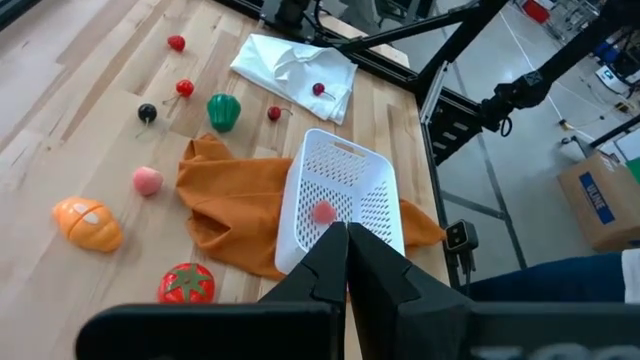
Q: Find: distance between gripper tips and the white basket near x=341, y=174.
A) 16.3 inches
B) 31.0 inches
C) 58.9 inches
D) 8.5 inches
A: A
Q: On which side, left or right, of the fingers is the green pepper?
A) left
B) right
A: A
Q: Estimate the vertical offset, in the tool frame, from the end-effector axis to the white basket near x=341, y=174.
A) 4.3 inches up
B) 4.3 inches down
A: B
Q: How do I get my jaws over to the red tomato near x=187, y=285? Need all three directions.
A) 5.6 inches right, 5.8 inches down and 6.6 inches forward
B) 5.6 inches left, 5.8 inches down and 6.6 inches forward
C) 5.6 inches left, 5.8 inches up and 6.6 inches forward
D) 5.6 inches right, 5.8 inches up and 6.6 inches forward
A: B
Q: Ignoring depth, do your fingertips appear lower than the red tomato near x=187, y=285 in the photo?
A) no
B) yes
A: A
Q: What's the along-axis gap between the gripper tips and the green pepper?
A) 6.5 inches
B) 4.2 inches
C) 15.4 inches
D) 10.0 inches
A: C
